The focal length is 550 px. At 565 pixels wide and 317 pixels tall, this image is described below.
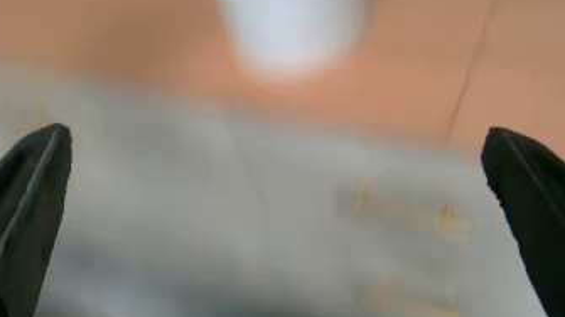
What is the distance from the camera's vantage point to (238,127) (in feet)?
2.163

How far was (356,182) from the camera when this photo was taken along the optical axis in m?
0.660

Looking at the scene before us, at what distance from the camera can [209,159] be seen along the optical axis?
2.550 feet

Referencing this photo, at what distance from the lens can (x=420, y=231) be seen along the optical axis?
69.2 cm

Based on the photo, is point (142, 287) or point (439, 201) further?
point (142, 287)

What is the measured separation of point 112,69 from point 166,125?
0.116 metres

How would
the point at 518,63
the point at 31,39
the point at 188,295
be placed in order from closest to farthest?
the point at 518,63 < the point at 31,39 < the point at 188,295

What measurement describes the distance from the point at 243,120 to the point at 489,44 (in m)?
0.270

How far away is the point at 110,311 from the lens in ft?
4.682

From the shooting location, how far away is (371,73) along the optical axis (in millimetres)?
550

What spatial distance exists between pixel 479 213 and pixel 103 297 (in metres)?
1.143

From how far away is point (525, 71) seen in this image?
1.674ft

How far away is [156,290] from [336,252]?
71.6 cm

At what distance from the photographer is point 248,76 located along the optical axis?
23.16 inches

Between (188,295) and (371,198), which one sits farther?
(188,295)

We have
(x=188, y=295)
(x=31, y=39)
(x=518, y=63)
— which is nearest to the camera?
(x=518, y=63)

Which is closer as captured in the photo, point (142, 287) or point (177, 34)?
point (177, 34)

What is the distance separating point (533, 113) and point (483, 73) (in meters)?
0.063

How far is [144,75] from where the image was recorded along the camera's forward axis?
63.4 centimetres

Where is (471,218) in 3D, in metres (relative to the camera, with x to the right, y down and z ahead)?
(0.203, 0.065, 0.615)

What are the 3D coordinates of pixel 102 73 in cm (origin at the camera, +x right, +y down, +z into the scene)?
(-22.2, -10.4, 65.8)

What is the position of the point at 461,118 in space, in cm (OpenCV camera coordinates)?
(15.5, -3.5, 49.5)

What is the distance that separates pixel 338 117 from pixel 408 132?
0.226ft
